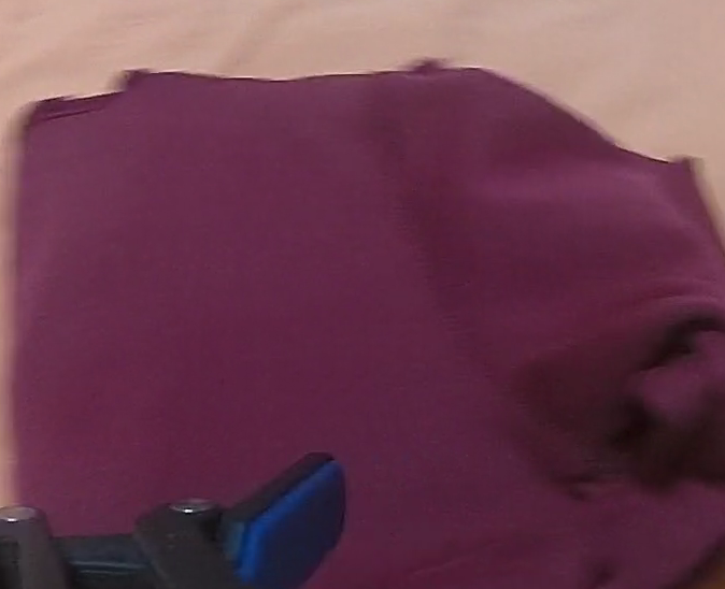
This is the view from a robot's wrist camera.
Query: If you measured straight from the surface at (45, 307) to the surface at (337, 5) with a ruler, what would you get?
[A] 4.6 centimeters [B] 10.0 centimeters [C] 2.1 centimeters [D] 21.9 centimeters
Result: [D]
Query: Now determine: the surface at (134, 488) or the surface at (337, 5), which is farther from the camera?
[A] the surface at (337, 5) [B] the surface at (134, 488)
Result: [A]
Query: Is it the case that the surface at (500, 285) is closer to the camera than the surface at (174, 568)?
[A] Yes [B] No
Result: [B]
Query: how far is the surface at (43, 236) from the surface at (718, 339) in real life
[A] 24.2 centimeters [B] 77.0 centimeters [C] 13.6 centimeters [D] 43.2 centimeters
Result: [A]
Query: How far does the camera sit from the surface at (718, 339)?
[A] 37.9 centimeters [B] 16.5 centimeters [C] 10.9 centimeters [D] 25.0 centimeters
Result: [D]
